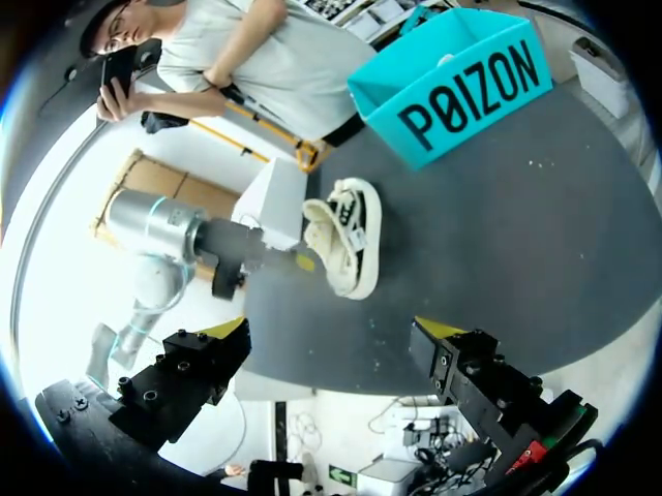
1. Checking: how far is the shoe at <348, 239> from the shoebox at <455, 83>?
They're about 32.3 centimetres apart.
2. the depth at the shoe at <348, 239>?
Depth: 36.6 centimetres.
3. camera to the spot at <281, 413> distance pls
Estimated at 139.6 centimetres.
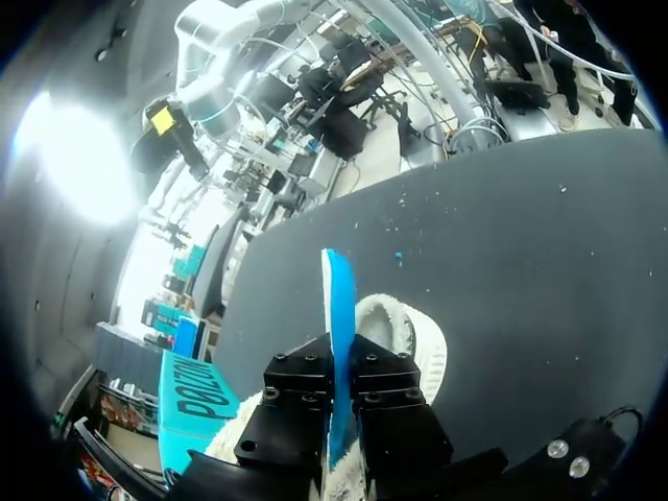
4. Checking: how far is the spot at <491, 275> from the spot at <180, 365>?
They're about 57.3 centimetres apart.
5. the depth at the spot at <376, 316>?
Depth: 14.9 centimetres.
6. camera to the spot at <265, 197> distance pls
Estimated at 305.9 centimetres.
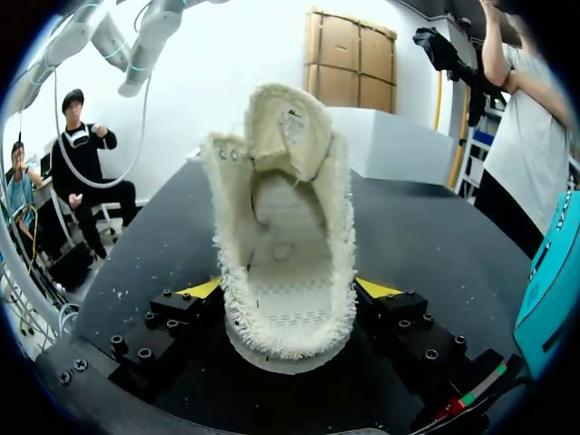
7. Checking: how far is the spot at <370, 83> from the spot at <188, 278>?
They're about 169.3 centimetres apart.
8. the depth at the spot at <132, 280>?
Depth: 11.4 centimetres.
9. camera to the spot at <171, 280> distance pls
Estimated at 12.4 centimetres.
